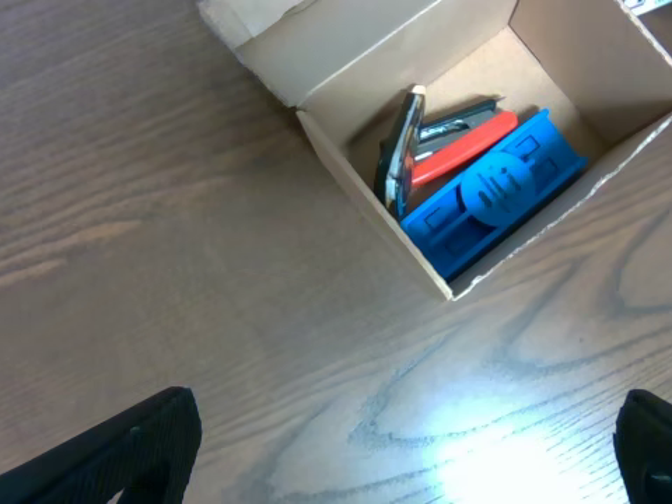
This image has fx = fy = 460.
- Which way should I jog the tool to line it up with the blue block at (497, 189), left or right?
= right
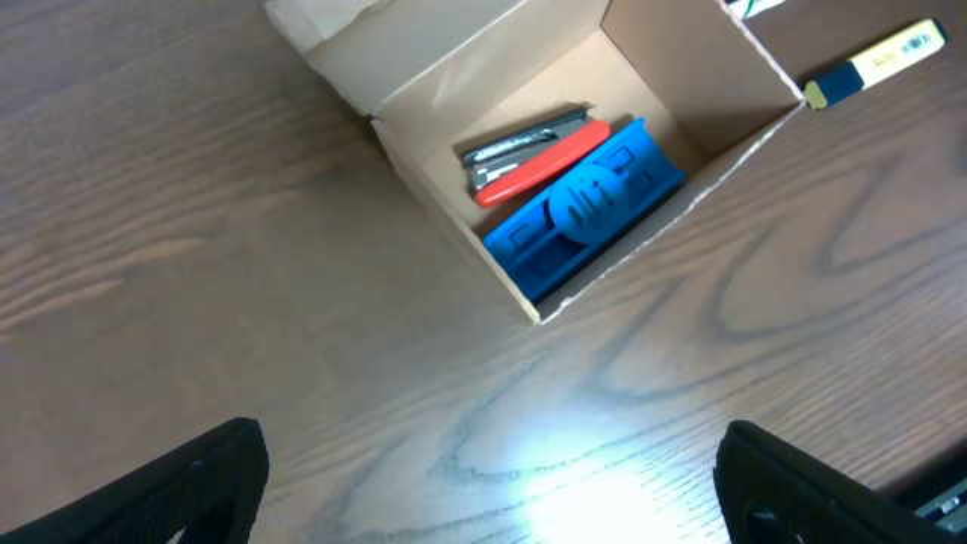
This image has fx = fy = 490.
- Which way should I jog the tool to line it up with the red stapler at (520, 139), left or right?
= right
